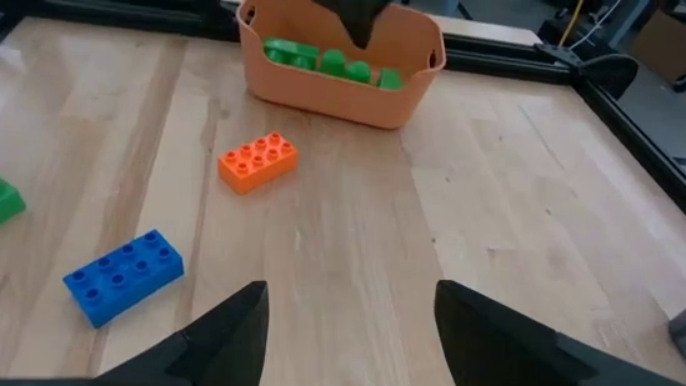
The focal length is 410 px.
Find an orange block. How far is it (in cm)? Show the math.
Pixel: (261, 160)
Endpoints: (223, 179), (291, 145)
Apparent size = √((291 - 223)² + (179 - 145)²) = 76 px
Real size ≈ 6.6 cm
Depth = focal length × real size / apparent size = 410 × 6.6 / 76 = 35.6 cm
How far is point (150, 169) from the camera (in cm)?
33.9
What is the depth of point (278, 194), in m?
0.344
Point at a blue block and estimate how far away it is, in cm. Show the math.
Pixel: (139, 267)
Endpoints: (112, 252), (141, 299)
Apparent size = √((141 - 112)² + (299 - 252)²) = 55 px
Real size ≈ 3.5 cm
Depth = focal length × real size / apparent size = 410 × 3.5 / 55 = 26.1 cm
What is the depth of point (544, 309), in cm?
31.0
